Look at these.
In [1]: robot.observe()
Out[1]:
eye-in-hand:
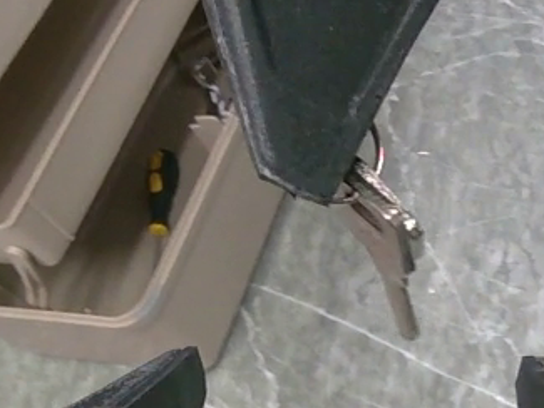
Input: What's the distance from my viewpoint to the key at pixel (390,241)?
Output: 123 millimeters.
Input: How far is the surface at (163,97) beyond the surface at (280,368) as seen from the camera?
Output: 220 millimeters.
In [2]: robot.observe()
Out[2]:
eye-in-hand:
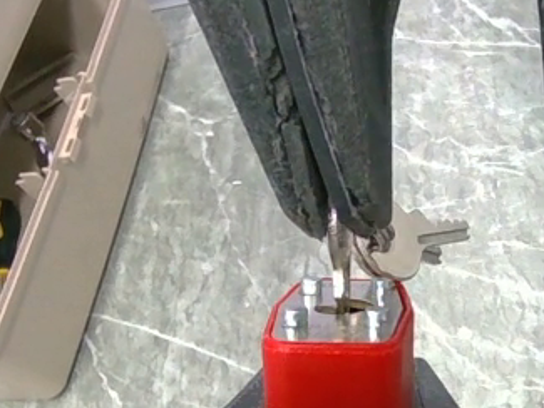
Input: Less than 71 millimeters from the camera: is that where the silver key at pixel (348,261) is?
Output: No.
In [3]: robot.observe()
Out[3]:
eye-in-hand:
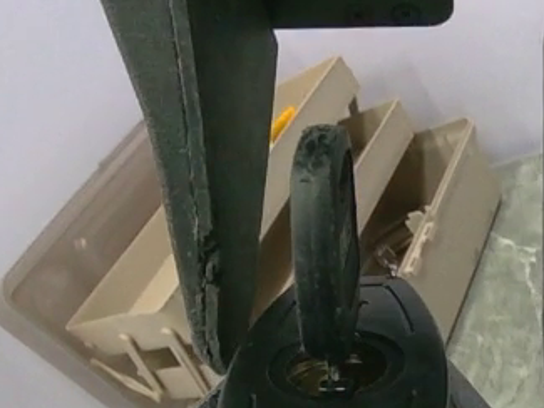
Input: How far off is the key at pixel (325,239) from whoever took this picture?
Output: 88 millimeters.
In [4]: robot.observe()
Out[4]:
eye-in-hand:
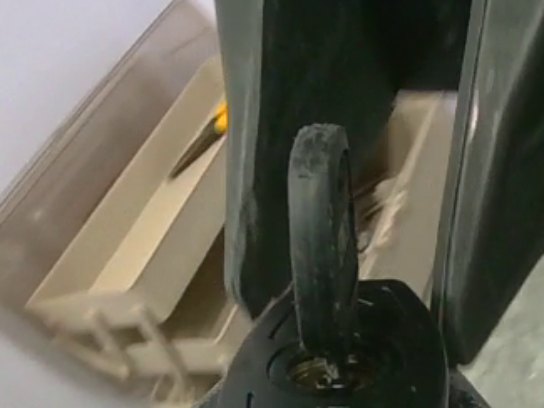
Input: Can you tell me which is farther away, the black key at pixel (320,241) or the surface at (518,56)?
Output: The surface at (518,56).
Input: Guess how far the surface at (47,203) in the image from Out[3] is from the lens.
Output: 830 millimeters.
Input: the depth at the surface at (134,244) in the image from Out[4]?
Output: 755 millimeters.
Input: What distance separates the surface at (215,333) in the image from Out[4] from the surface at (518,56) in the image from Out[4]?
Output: 540 millimeters.
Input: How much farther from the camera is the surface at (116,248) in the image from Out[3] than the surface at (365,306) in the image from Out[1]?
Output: 311 millimeters.
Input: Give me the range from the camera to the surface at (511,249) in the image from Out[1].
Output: 485 millimeters.
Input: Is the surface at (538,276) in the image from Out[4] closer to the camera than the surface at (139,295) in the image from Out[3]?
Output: Yes.
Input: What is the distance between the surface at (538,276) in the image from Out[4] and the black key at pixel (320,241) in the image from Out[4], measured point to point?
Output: 632 millimeters.
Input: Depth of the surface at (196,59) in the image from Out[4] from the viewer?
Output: 922 millimeters.
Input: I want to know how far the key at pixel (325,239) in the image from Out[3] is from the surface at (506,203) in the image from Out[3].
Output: 807 millimeters.
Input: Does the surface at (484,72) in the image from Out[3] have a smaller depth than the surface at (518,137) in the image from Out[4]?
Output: No.
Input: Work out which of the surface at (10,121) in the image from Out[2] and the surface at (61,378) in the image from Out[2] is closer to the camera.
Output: The surface at (61,378) in the image from Out[2].
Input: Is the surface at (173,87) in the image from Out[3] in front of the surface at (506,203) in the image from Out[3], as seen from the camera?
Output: Yes.
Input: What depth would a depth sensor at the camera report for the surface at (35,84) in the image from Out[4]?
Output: 851 millimeters.
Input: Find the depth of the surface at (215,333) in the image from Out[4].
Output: 629 millimeters.
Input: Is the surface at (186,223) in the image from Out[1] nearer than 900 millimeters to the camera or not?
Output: Yes.
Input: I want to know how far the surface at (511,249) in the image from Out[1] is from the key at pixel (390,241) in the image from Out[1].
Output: 392 millimeters.
